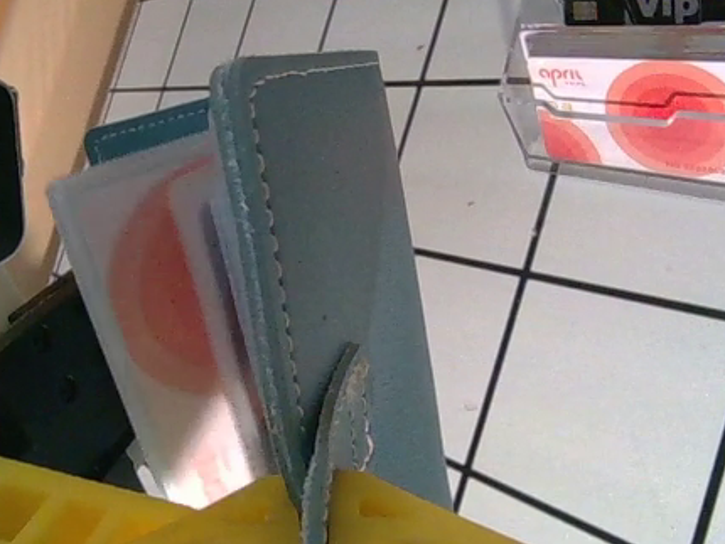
Tell me the distance from the camera to the whitish-pink card at (155, 304). Give it in mm.
Answer: 100 mm.
Tell me the distance from the camera to the slate-blue card holder at (324, 295). Give it in mm.
Answer: 93 mm.
Tell me the distance from the camera to point (231, 534). Give it in mm.
Answer: 72 mm.
Tell me the distance from the camera to point (680, 37). Give it in mm.
Answer: 257 mm.
Tell me the distance from the camera to point (611, 86). Give it in mm.
Answer: 280 mm.
Tell me the distance from the camera to point (695, 34). Give it in mm.
Answer: 254 mm.
Distance of point (36, 132) from the lens in mm?
Answer: 703 mm.
